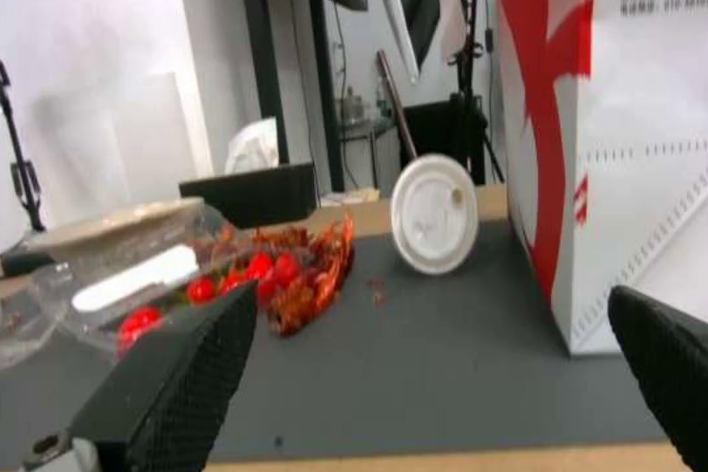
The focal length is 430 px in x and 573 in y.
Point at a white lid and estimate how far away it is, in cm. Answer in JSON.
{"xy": [433, 201], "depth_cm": 42.0}
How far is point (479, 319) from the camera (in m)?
0.34
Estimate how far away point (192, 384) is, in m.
0.08
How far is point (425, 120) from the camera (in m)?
2.75
